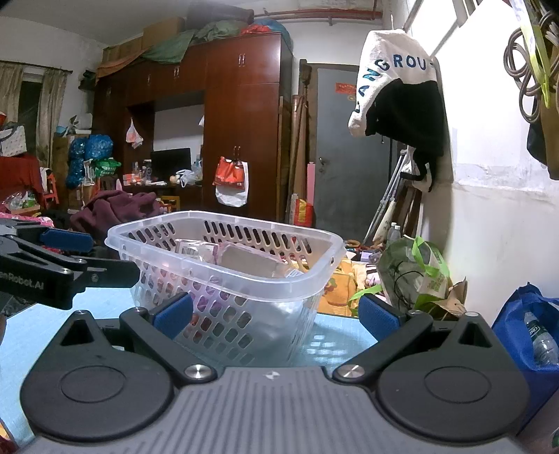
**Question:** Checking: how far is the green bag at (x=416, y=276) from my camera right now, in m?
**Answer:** Around 0.86m.

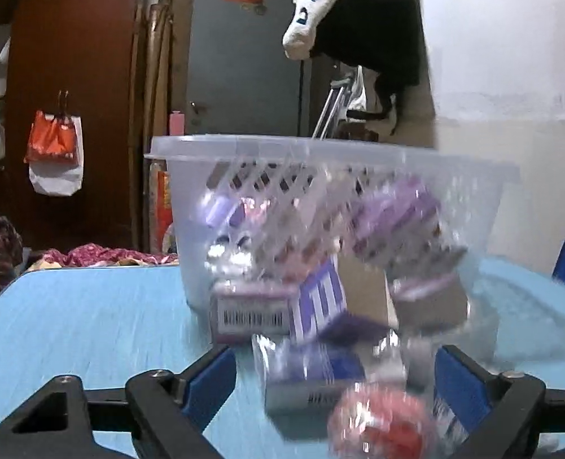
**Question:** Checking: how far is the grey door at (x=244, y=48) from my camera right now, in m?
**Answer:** Around 2.55m.

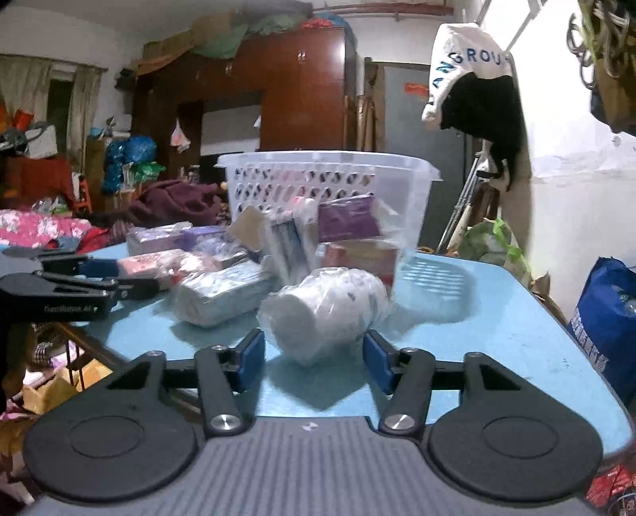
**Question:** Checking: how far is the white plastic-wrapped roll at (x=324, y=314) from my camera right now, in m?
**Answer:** Around 0.12m.

